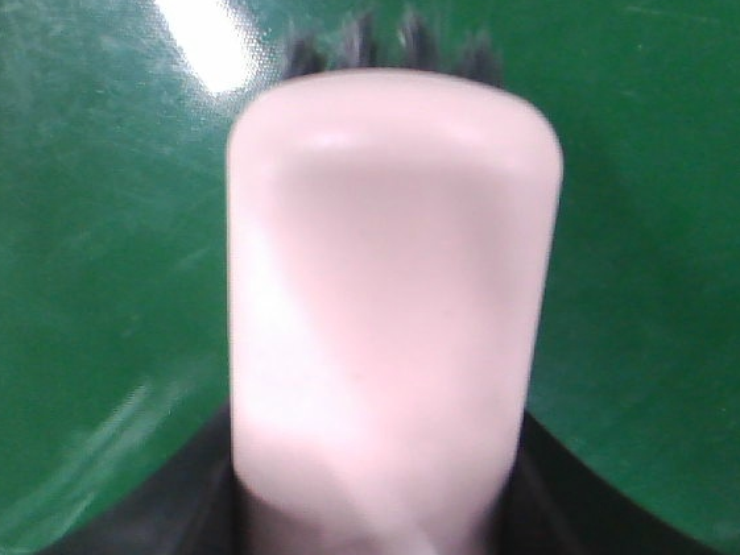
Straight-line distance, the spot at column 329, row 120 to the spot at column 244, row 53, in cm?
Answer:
About 12.9 centimetres.
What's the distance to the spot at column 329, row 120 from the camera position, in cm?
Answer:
About 7.8 centimetres.
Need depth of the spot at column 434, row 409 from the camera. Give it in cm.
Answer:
About 8.9 centimetres.
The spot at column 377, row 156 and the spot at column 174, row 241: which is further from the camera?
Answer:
The spot at column 174, row 241.
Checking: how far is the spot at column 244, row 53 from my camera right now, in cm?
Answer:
About 19.4 centimetres.
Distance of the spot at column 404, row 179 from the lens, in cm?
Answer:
About 7.7 centimetres.
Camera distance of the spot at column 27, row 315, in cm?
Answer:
About 22.5 centimetres.
